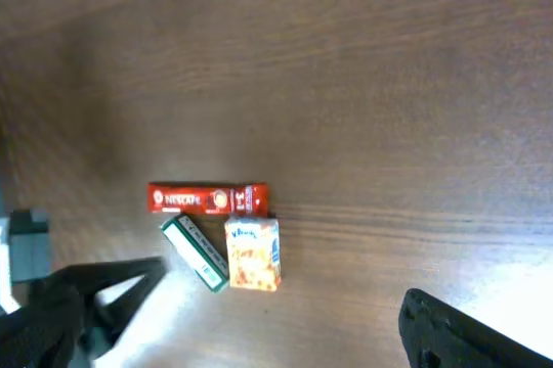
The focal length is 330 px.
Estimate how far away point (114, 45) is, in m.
0.393
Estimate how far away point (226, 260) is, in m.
0.389
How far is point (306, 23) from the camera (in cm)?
30.4
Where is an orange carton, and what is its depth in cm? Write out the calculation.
Pixel: (253, 254)
Edges: (251, 217), (254, 290)
Apparent size = sqrt((254 - 251)^2 + (290 - 217)^2) = 73 px
Physical size ≈ 7.9 cm
Depth = focal length * physical size / apparent size = 330 * 7.9 / 73 = 35.7 cm
